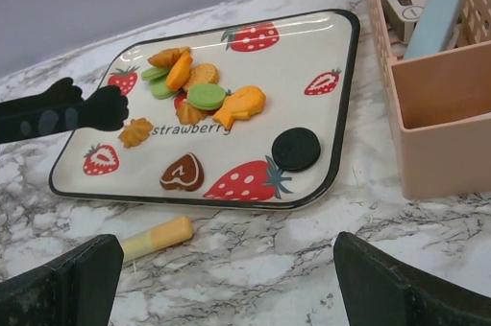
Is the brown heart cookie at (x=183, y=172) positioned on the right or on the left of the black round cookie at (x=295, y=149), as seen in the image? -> left
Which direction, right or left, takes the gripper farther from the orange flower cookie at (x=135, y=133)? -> right
